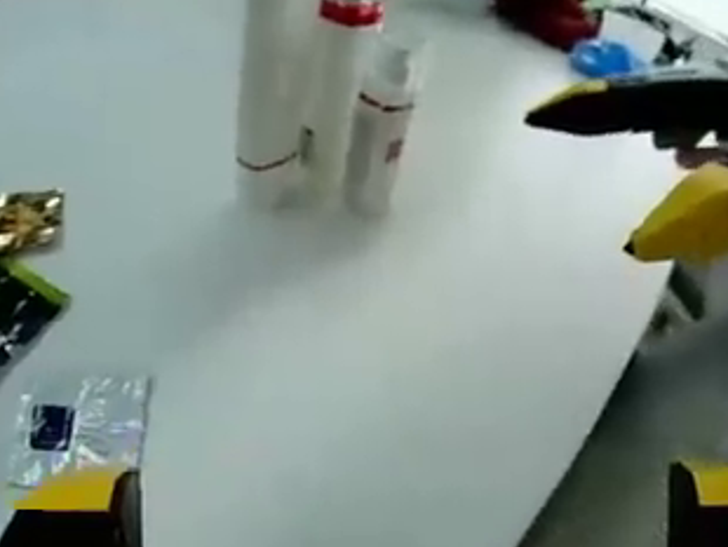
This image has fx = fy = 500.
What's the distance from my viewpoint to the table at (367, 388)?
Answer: 0.234 m or so.
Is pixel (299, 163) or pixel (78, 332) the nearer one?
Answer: Should be pixel (78, 332).
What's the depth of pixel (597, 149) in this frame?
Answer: The camera is 0.511 m from pixel (597, 149).
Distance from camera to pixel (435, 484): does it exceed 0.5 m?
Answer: nope
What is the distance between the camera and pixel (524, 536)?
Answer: Its depth is about 0.189 m.
